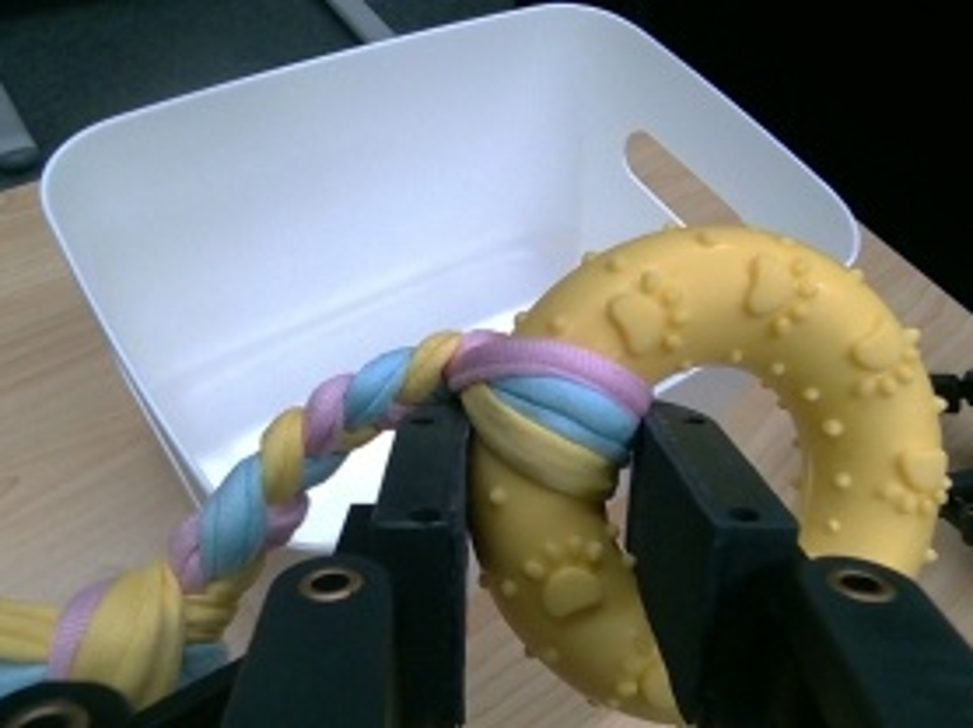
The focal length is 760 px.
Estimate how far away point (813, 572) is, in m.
0.071
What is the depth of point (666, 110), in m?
0.341
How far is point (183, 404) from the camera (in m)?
0.355
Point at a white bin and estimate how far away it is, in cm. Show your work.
Location: (260, 225)
Edge pixels: (102, 324), (728, 101)
Size in the image = √((728 − 102)² + (324 − 101)²) = 665 px
Physical size ≈ 26.9 cm
Distance = focal length × physical size ÷ size in the image = 760 × 26.9 ÷ 665 = 30.7 cm
